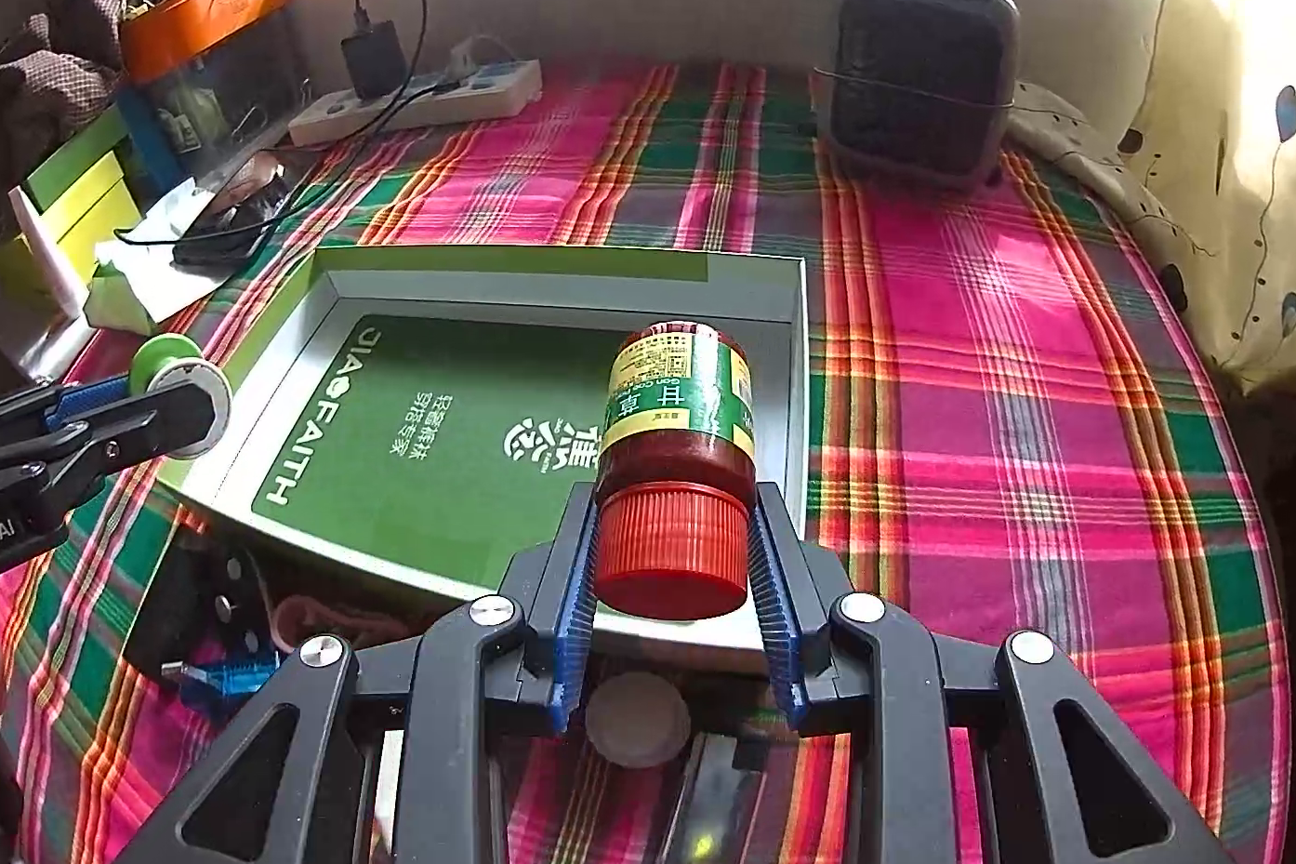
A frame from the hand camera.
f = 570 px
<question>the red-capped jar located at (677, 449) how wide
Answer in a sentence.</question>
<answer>For the red-capped jar located at (677, 449), the width is 3.0 centimetres.</answer>
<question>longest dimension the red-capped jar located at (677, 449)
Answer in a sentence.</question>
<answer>In the real world, the longest dimension of the red-capped jar located at (677, 449) is about 6.1 centimetres.</answer>
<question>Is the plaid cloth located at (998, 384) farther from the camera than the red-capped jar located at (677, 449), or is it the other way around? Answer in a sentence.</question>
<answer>In this photo, of the plaid cloth located at (998, 384) and the red-capped jar located at (677, 449), the more distant one is the plaid cloth.</answer>
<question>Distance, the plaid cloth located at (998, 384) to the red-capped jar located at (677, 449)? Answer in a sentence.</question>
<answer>The plaid cloth located at (998, 384) and the red-capped jar located at (677, 449) sit about 18.1 centimetres from each other.</answer>
